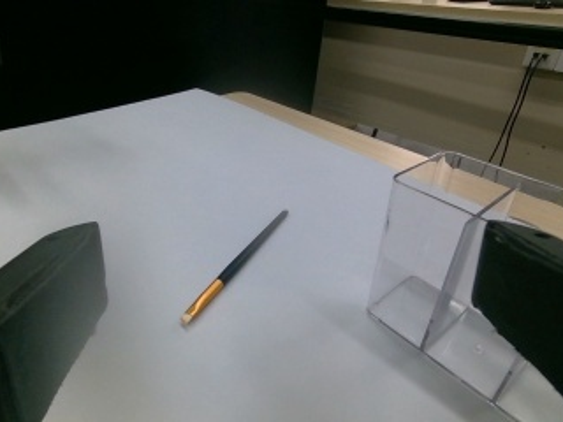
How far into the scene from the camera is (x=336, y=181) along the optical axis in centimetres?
40.9

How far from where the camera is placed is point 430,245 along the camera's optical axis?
20.2 centimetres

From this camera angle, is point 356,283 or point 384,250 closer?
point 384,250

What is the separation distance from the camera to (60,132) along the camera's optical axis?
508 mm

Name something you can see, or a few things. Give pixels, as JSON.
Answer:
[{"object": "clear divided box", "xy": [447, 264]}]

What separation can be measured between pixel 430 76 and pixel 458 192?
4.594 feet

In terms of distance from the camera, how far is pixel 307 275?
0.29 m

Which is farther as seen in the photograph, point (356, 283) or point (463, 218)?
point (356, 283)

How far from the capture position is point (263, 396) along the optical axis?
20.5 centimetres

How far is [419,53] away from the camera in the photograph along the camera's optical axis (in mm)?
1461

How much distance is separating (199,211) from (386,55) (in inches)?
56.82

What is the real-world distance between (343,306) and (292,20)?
1177 millimetres

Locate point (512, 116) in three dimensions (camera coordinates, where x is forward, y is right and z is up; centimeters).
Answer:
(132.6, 77.0, 31.5)

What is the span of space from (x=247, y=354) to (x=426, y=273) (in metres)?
0.11

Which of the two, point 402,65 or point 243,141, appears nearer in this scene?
point 243,141

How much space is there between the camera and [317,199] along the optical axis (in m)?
0.38

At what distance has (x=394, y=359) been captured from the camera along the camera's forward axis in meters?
0.23

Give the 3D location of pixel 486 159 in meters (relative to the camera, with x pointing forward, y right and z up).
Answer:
(1.439, 0.742, 0.189)
